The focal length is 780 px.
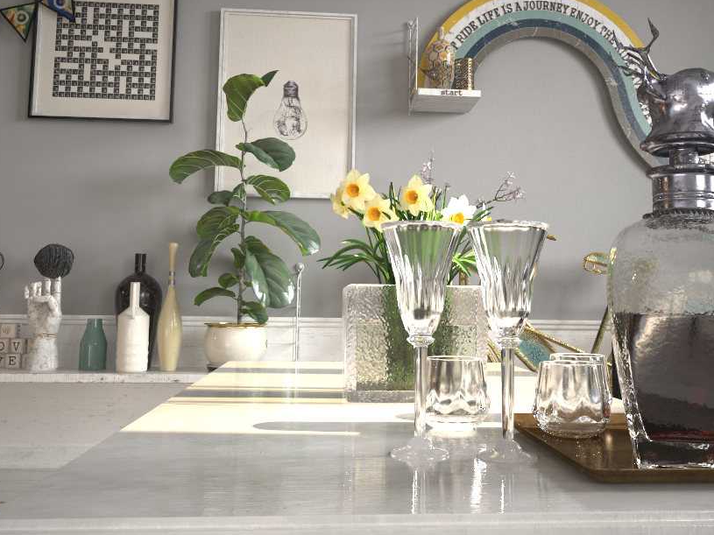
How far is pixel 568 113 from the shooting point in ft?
10.9

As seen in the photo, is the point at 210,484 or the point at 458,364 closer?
the point at 210,484

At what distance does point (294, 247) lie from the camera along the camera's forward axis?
3255 millimetres

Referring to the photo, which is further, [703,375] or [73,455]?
[73,455]

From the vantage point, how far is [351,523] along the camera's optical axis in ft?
1.80

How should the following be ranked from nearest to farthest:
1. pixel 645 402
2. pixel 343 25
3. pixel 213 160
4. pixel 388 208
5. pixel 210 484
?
1. pixel 210 484
2. pixel 645 402
3. pixel 388 208
4. pixel 213 160
5. pixel 343 25

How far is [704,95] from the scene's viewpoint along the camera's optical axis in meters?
0.71

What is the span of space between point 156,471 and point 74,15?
9.84 ft

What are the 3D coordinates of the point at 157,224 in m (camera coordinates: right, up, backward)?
(-0.82, 0.18, -3.23)

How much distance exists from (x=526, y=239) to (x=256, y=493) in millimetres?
334

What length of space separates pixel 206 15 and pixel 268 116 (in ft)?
1.69

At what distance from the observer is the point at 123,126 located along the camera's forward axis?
10.6 ft

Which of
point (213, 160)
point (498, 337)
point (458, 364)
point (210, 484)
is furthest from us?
point (213, 160)

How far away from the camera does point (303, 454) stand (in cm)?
76

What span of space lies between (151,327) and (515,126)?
173cm

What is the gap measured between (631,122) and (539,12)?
24.7 inches

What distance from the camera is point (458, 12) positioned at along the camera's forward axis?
330cm

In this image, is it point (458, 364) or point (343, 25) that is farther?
point (343, 25)

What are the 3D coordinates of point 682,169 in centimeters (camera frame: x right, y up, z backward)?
(30, 9, -70)

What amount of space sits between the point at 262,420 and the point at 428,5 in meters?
2.74

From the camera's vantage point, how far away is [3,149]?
3.22m

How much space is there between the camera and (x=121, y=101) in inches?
127

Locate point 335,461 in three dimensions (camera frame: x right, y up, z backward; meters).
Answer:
(-0.02, -0.18, -0.73)
